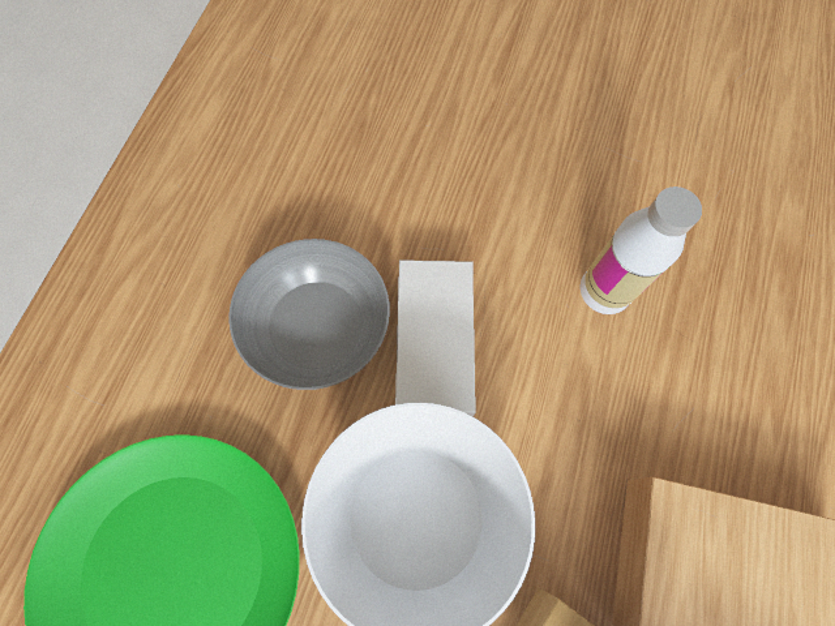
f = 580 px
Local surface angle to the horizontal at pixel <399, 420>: 78 degrees
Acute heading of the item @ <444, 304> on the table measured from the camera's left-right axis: 89 degrees
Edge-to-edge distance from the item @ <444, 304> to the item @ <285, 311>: 0.3 inches
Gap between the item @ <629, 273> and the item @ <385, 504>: 6.2 inches
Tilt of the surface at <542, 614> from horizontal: 89 degrees
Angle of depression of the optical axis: 71 degrees
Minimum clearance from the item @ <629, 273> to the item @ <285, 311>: 6.6 inches
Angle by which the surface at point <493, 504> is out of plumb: 13 degrees
